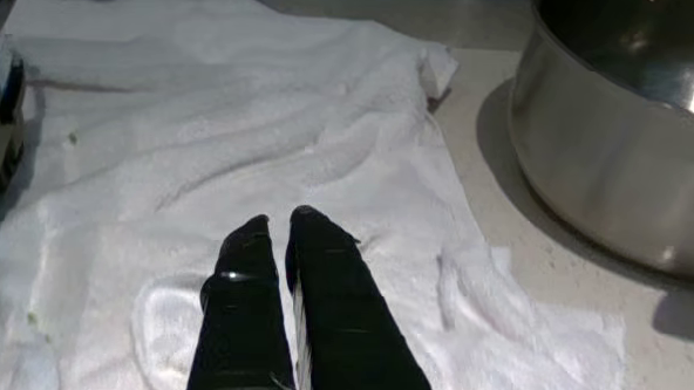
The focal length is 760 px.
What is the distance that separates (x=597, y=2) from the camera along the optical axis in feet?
1.669

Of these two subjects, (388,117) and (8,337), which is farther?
(388,117)

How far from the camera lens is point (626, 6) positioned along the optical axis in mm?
518

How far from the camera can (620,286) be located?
42.4cm

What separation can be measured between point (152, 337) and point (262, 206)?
11.6cm

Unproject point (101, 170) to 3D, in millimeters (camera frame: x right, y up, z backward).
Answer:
(-147, 15, -438)

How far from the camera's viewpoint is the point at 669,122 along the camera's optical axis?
37.3cm

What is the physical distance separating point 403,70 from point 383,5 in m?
0.111

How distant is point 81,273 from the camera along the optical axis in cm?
37.9

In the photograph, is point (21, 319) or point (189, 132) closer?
point (21, 319)

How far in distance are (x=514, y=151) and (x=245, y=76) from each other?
18.5 cm

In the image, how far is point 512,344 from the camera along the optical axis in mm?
362

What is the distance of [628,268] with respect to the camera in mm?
435

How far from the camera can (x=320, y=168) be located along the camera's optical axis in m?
0.466

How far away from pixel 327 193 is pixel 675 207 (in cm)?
18.0

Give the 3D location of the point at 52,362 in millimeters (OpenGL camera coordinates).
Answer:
(-136, -77, -326)
